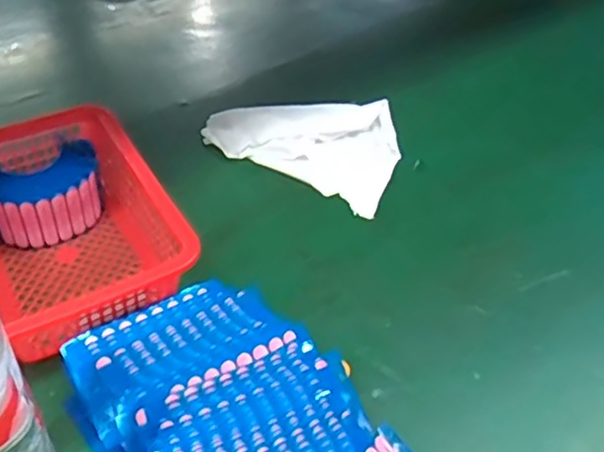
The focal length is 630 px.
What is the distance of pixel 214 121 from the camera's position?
2.165 feet

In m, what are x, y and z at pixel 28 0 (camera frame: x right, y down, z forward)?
(-0.467, -0.385, 1.049)

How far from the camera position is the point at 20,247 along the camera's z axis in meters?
0.516

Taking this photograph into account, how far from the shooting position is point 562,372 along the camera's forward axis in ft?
1.493

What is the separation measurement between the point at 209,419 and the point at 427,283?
0.724 ft

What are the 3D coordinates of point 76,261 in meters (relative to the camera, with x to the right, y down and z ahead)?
(-0.185, 0.029, 0.515)

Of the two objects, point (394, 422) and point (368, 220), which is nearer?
point (394, 422)

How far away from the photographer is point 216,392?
394 mm

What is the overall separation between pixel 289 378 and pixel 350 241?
17.3 centimetres

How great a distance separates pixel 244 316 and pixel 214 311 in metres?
0.021

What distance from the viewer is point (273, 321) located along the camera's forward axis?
44.3 centimetres

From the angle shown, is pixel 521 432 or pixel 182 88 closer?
pixel 521 432

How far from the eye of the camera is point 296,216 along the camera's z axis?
0.571 meters

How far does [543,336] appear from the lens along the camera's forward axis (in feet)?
1.568

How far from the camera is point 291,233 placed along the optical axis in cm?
55.7

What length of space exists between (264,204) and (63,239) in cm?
17.8

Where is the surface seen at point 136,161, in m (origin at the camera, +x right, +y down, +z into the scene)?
(-0.136, -0.053, 0.514)

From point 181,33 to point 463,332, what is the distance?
632 mm

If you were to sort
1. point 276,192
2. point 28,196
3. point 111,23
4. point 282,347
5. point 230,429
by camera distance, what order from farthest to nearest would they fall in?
point 111,23 → point 276,192 → point 28,196 → point 282,347 → point 230,429

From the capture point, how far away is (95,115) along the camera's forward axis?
55.5 cm

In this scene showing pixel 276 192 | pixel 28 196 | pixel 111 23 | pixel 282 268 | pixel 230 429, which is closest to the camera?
pixel 230 429

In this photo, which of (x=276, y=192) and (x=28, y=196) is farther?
(x=276, y=192)

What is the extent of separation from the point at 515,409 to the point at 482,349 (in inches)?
2.08
